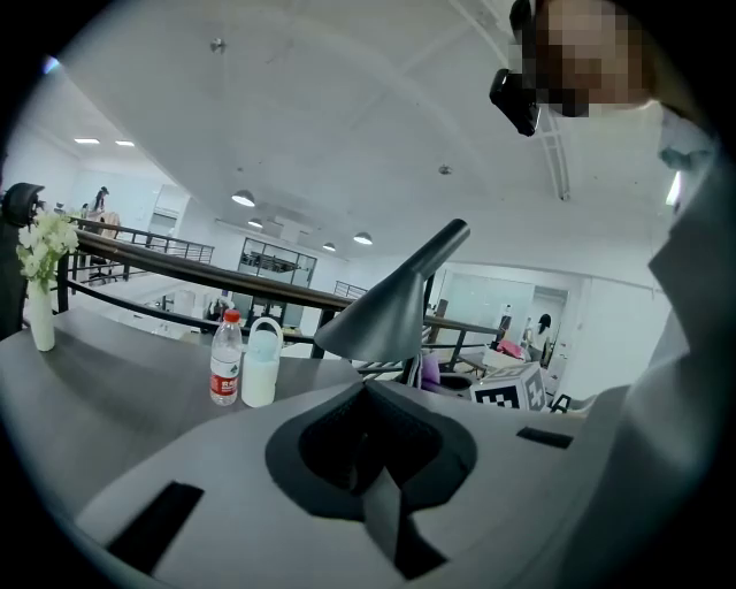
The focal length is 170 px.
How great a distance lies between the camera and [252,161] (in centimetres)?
279.7

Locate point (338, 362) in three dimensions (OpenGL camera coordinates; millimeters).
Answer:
(-126, -304, -721)

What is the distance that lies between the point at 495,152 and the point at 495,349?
110.22 inches

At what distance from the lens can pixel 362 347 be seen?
0.602 ft

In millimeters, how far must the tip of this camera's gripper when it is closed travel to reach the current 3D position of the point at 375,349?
75

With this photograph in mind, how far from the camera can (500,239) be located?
2.63 meters

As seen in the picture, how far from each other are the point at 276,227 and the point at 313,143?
4.02 meters

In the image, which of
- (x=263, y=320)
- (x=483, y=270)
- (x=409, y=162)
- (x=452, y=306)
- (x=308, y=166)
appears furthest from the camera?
(x=452, y=306)

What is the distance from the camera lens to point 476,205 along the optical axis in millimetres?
3057

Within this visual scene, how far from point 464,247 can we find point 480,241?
1.187 ft

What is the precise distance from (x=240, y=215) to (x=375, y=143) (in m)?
5.56

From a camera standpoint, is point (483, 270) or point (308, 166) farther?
point (483, 270)

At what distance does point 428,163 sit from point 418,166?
0.21m

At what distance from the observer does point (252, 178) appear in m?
3.40

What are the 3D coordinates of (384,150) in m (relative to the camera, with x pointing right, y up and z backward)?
(0.309, 2.569, -2.558)

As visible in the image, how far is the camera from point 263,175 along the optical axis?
3339 millimetres

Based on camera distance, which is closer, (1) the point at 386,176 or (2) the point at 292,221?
(1) the point at 386,176

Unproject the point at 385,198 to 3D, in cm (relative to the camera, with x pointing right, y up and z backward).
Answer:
(46.5, 240.8, -402.6)

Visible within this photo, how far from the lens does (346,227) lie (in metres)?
5.63

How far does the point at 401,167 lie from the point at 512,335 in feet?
15.10

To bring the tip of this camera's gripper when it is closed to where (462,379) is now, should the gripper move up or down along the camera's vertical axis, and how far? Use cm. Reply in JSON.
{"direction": "down", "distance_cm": 9.8}

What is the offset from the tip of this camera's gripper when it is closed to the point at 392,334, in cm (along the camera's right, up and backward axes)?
(2.1, 0.6, -8.6)

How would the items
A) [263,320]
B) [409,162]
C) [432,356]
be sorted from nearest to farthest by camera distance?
[432,356]
[263,320]
[409,162]

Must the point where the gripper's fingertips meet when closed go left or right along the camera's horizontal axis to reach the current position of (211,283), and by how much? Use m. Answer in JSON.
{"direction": "left", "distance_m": 0.602}

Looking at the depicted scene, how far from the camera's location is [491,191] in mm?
2687

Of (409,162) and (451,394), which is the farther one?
(409,162)

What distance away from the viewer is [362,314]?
0.21m
